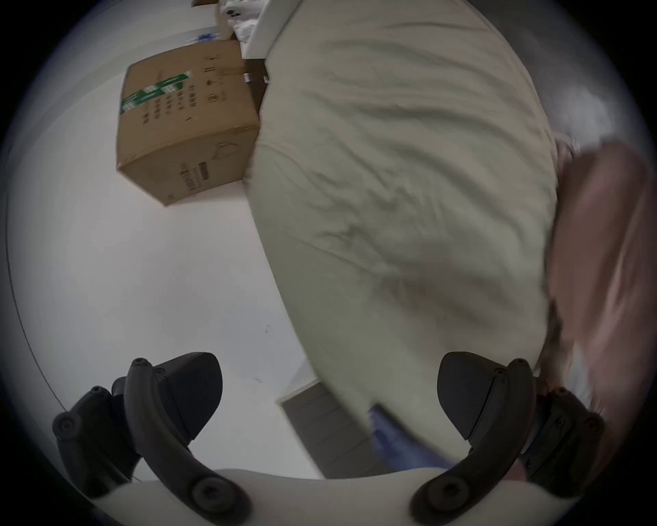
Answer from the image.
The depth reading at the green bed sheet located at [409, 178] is 18.2 centimetres.
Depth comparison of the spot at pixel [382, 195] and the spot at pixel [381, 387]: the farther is the spot at pixel [381, 387].
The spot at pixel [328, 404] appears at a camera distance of 109.6 centimetres.
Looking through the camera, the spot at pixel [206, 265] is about 96.9 centimetres away.
